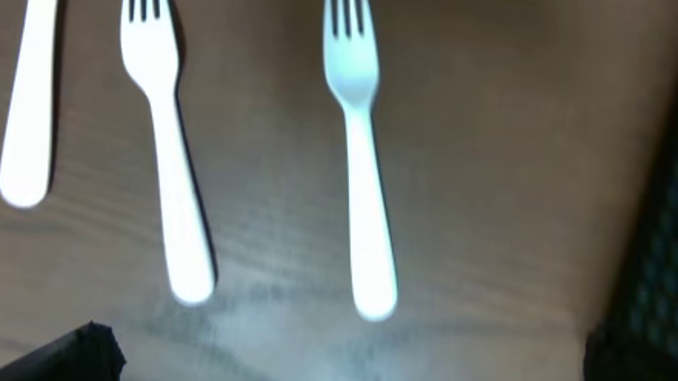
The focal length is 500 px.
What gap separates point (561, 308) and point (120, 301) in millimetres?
227

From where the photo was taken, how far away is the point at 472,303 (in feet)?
0.848

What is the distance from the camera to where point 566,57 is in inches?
9.50

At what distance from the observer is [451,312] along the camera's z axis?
0.259 m

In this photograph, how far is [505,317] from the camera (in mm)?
260

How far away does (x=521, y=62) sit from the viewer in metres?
0.241

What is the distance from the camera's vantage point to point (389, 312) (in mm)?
258

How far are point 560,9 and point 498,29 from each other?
0.032 metres

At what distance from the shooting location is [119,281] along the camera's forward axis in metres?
0.254

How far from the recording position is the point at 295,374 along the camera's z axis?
0.263 metres

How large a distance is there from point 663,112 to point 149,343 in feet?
0.937

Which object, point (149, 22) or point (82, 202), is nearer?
point (149, 22)

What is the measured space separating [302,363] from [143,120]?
146 millimetres

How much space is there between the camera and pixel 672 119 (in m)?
0.243

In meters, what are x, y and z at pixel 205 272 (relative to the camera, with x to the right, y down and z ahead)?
(-0.067, 0.041, 0.251)

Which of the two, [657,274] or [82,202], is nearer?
[657,274]

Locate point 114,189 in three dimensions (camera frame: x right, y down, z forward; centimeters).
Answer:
(-11.0, 0.0, 24.7)

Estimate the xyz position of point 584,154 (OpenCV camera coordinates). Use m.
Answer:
(0.124, -0.018, 0.248)

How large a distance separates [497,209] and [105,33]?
210mm

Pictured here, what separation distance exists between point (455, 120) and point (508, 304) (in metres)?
0.099

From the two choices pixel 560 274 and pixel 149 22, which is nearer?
pixel 149 22
